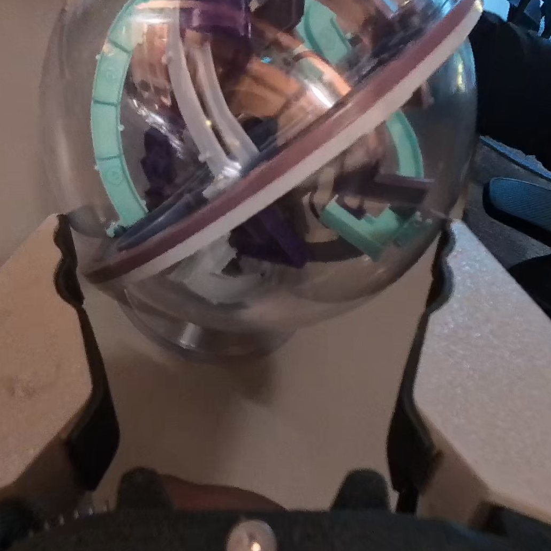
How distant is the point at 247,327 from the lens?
0.447ft

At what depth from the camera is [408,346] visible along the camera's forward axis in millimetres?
262

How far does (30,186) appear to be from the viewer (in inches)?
9.18

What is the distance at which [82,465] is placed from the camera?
2.74 inches

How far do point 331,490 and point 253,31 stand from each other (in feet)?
0.616

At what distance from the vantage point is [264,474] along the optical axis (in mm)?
196

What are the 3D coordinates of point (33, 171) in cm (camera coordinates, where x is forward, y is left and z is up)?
(23.9, 13.9, 6.1)

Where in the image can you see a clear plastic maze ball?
(259, 122)

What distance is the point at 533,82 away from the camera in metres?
0.393

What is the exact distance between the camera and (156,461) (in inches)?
7.26

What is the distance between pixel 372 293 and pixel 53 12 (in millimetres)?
352

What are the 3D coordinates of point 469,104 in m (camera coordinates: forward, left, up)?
(0.129, -0.058, 0.052)

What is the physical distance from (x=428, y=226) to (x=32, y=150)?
0.231 meters

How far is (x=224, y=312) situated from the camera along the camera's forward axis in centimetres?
12.8

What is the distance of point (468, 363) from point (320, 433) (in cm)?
14.7
